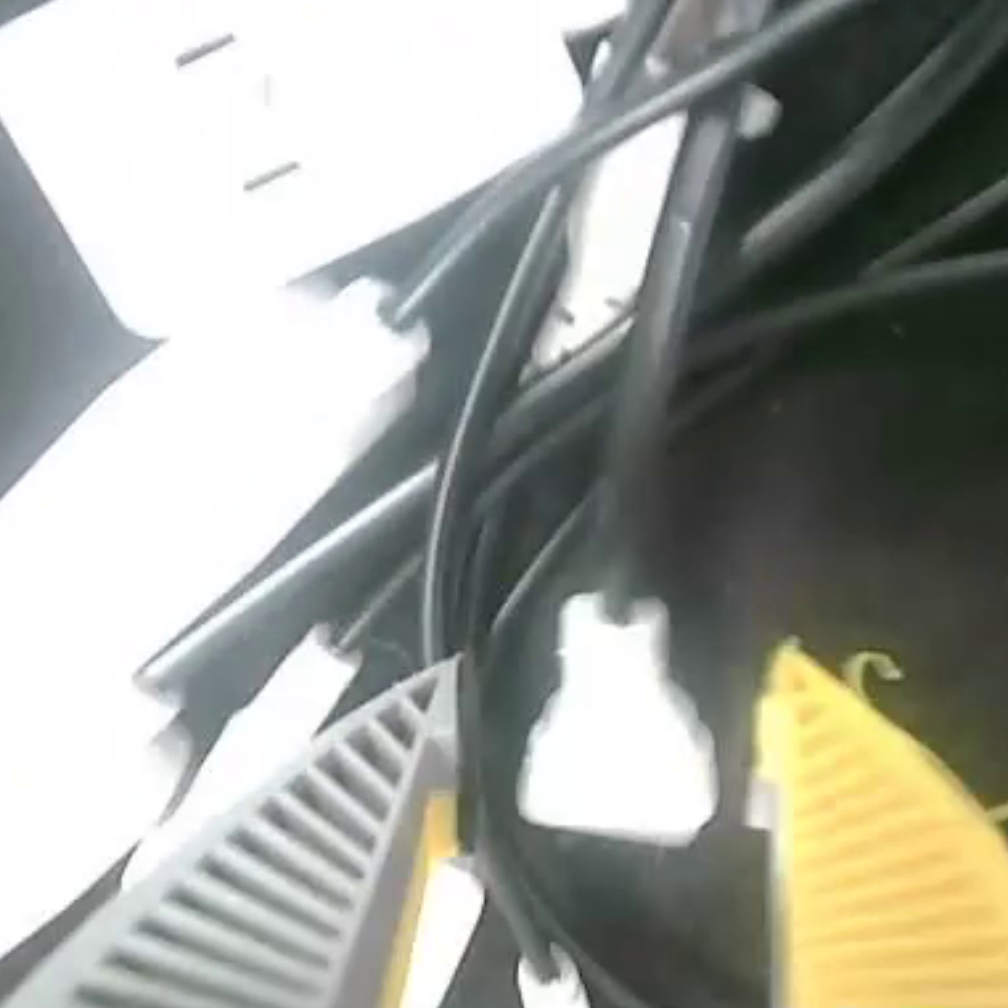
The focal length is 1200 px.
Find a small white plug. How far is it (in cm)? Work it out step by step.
Location: (617, 757)
Edge pixels: (610, 836), (649, 601)
Size in the image = sqrt((649 - 610)^2 + (836 - 601)^2) = 238 px
Real size ≈ 2.9 cm
Distance from the camera = focal length * real size / size in the image = 1200 * 2.9 / 238 = 14.6 cm
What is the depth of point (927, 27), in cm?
12.6
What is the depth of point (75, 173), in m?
0.11
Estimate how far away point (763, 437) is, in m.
0.14
